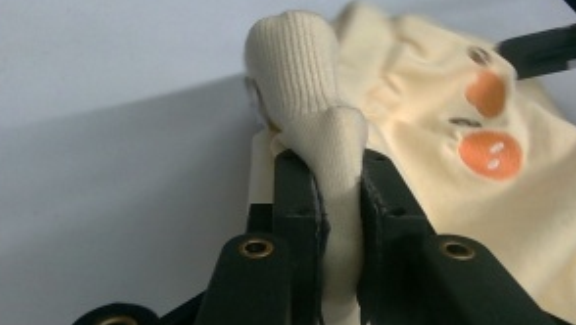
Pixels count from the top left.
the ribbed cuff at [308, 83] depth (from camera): 102 millimeters
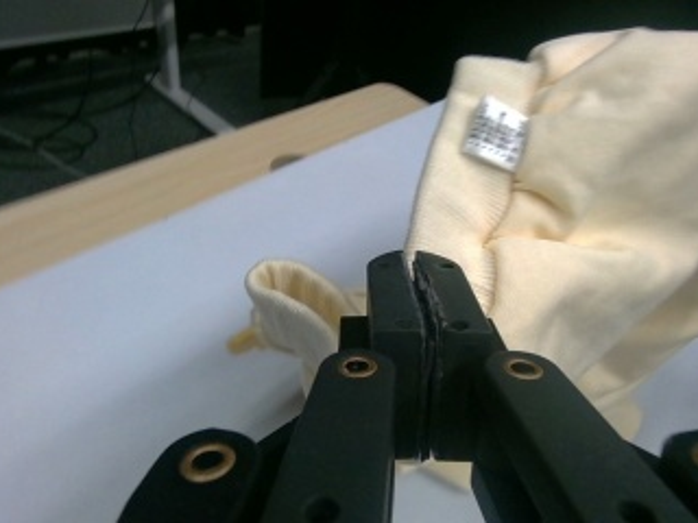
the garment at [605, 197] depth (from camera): 154 millimeters
